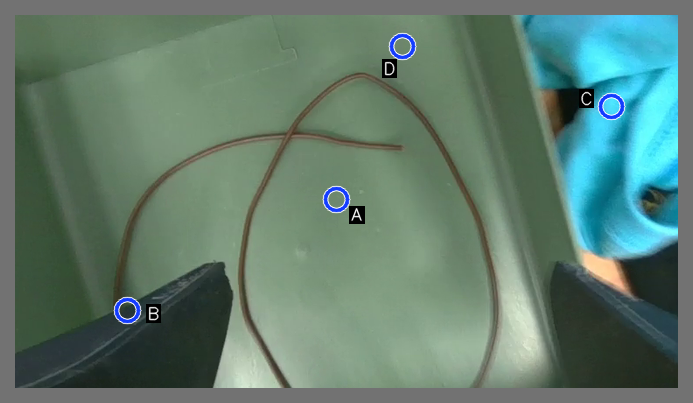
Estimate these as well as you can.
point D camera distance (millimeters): 226
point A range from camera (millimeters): 230
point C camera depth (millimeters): 187
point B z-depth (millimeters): 112
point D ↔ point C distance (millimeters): 84
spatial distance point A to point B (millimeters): 126
